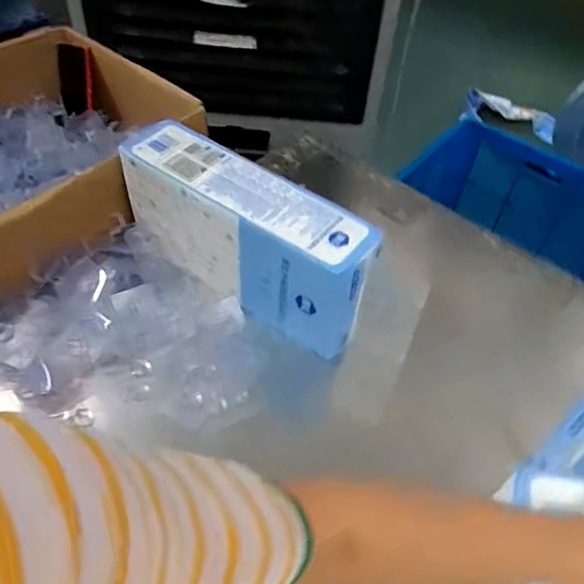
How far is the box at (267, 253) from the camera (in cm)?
72.6
